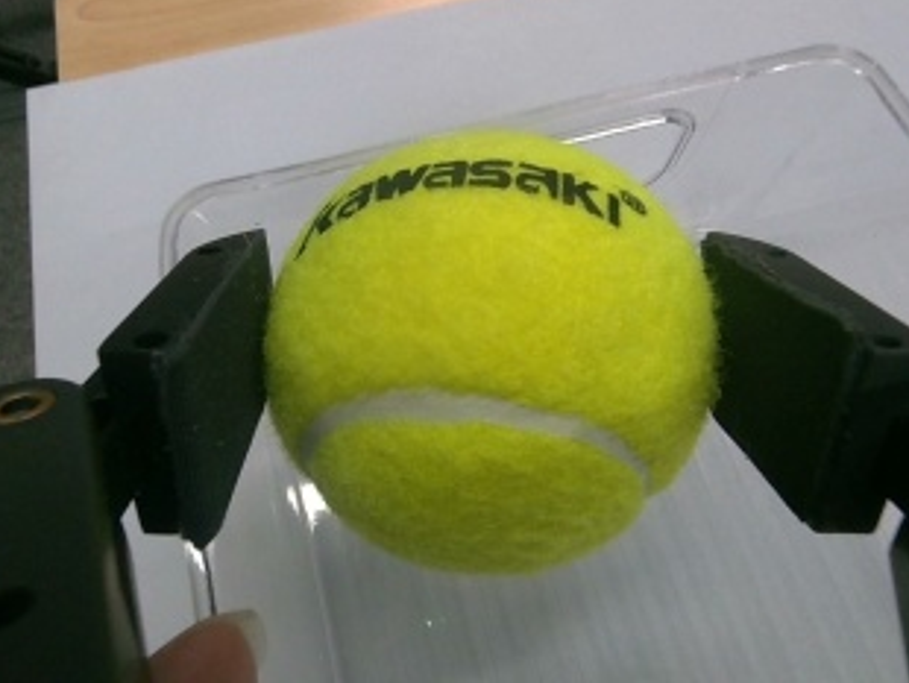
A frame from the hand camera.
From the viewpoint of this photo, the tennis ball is 3.1 inches away.
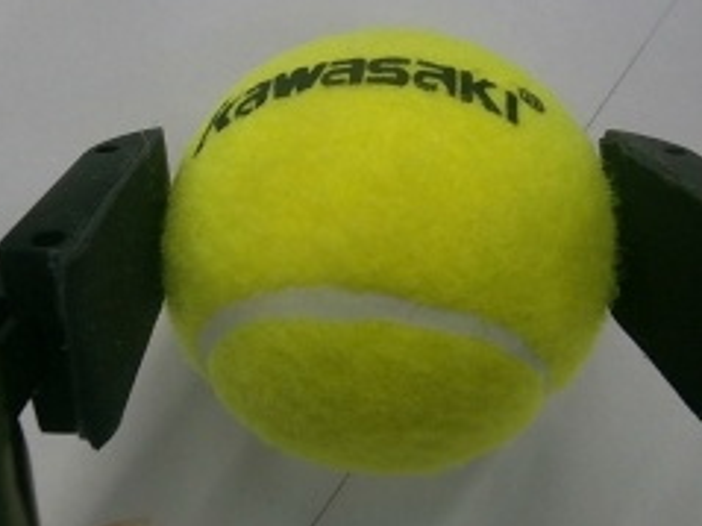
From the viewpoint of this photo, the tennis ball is 3.0 inches away.
